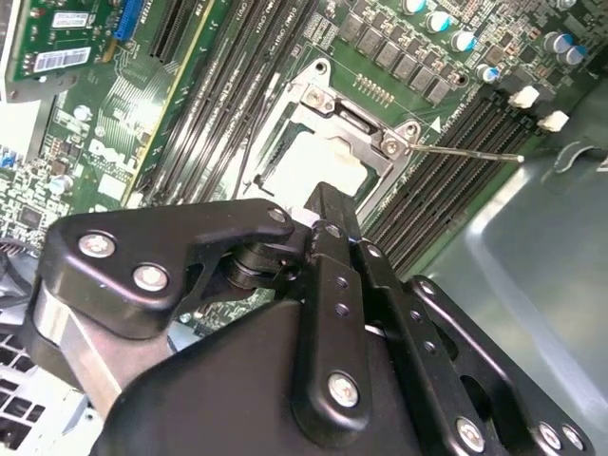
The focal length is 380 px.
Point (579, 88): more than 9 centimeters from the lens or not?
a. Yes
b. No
a

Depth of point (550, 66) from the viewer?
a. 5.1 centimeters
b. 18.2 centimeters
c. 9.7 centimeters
b

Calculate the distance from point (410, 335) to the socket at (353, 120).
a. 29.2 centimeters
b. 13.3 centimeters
b

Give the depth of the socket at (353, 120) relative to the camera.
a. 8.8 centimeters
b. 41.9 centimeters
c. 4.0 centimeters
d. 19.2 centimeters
d

